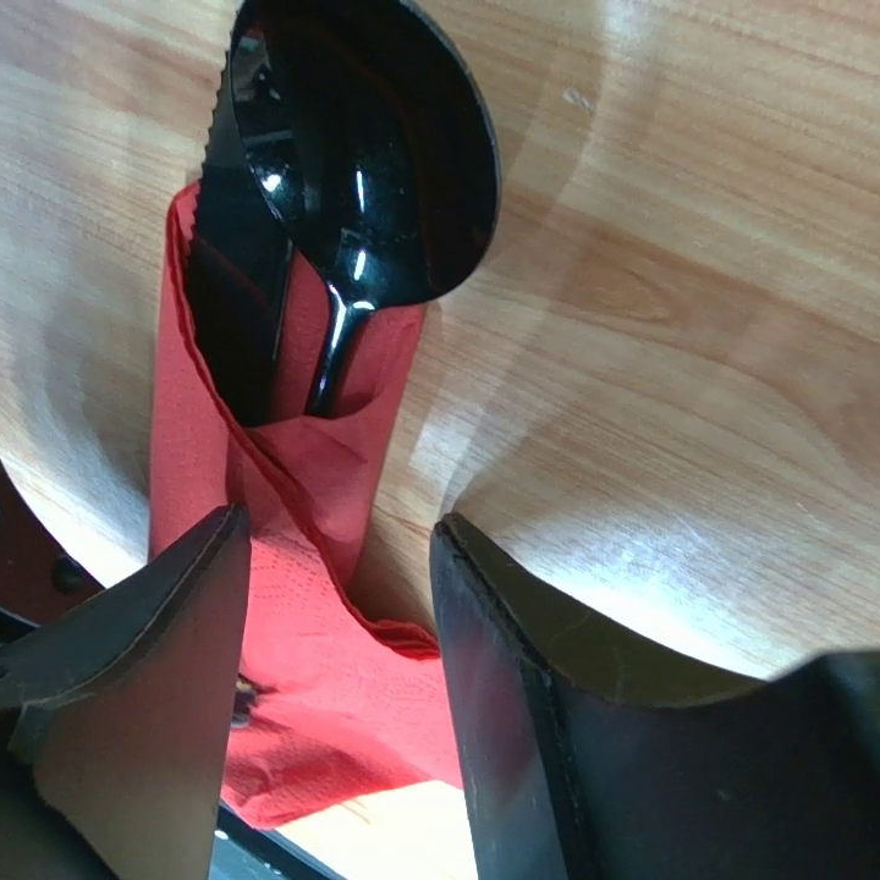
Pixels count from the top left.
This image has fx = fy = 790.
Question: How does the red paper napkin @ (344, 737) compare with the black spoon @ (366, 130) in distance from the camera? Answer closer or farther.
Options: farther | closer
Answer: farther

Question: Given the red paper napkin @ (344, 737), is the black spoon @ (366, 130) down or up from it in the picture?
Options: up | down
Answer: up

